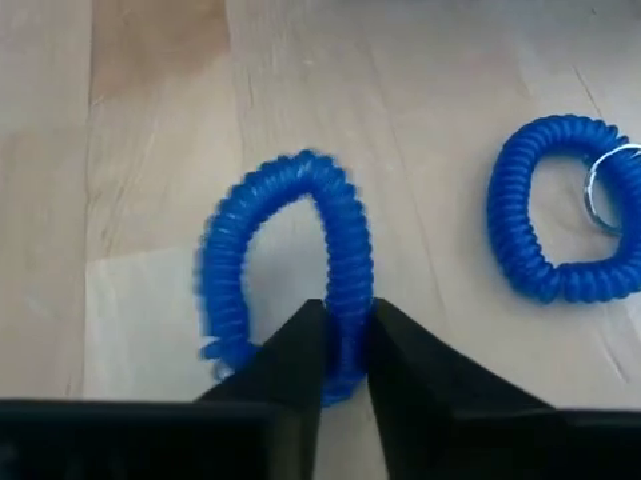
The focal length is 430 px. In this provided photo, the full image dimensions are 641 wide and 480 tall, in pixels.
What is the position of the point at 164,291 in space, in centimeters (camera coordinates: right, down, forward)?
(-4.1, 1.4, 11.3)

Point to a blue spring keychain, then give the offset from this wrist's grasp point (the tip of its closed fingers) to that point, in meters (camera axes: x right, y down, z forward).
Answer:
(286, 254), offset (-0.015, -0.016, 0.008)

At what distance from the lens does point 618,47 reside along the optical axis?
0.148 m

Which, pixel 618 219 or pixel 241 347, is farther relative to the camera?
pixel 618 219

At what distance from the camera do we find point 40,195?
4.85 inches

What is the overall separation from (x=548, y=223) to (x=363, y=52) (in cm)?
7.9

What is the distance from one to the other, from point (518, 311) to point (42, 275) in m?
0.128

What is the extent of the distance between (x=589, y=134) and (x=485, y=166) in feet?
0.096

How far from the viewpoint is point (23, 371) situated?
4.13 inches

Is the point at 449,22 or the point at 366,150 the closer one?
the point at 366,150

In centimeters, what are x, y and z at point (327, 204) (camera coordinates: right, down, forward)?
(0.2, -0.8, 9.7)

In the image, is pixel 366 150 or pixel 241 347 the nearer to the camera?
pixel 241 347

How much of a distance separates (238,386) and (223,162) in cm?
8.3

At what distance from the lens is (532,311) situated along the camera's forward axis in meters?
0.114

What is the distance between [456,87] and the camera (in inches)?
5.53

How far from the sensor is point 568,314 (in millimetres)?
114

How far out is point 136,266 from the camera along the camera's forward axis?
116 mm

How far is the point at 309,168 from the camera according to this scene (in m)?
0.098
